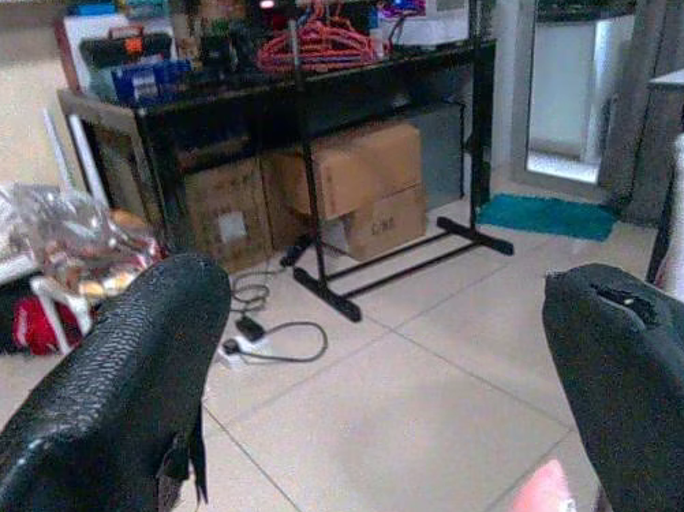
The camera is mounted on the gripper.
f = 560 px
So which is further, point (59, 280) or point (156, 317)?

Point (59, 280).

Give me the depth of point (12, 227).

1.59 metres.

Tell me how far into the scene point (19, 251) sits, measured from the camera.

1.61 metres.

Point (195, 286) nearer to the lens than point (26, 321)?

Yep.

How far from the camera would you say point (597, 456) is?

0.09 metres.

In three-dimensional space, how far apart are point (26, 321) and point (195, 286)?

1.70 metres.

